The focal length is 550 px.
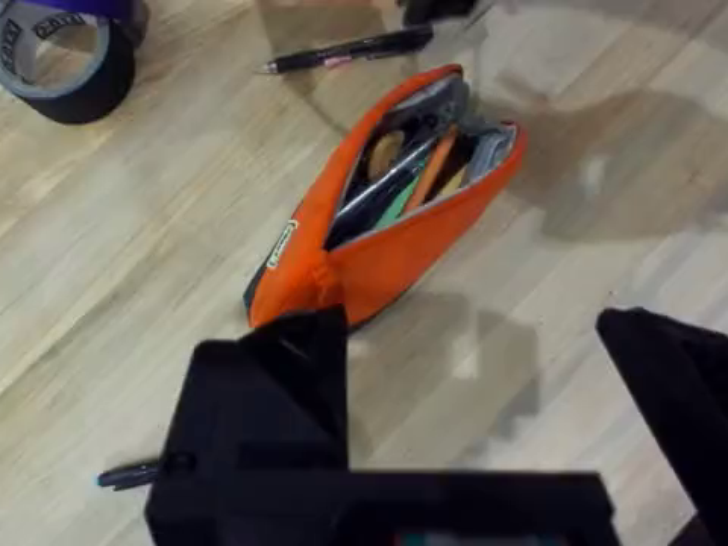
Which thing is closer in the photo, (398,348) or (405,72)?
(398,348)

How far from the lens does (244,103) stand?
43.9 centimetres

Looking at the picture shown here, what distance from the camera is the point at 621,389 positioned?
1.371ft

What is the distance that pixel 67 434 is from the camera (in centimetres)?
40.5

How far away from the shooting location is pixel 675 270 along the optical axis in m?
0.43

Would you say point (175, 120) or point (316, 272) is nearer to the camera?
point (316, 272)

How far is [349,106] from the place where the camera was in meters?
0.44

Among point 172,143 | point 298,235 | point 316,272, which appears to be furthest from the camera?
point 172,143

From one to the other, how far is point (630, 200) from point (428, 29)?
20.8 centimetres

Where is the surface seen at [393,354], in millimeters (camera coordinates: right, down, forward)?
(22, 61, 417)

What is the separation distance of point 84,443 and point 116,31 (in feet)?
1.00

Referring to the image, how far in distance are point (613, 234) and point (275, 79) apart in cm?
29.2

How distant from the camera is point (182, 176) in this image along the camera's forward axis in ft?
1.41

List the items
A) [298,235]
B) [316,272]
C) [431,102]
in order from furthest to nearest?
[431,102] → [298,235] → [316,272]

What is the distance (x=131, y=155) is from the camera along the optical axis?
1.417ft

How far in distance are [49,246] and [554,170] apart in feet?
1.30

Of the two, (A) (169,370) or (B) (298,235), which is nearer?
(B) (298,235)

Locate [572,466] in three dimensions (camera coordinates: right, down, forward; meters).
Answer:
(0.154, 0.143, 0.411)

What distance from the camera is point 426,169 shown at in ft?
1.32

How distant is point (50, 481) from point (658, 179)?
516 millimetres

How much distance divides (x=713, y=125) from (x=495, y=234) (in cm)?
19.5

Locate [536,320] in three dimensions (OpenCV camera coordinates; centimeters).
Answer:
(13.0, 3.6, 42.3)

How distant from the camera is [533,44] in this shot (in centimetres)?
45.0
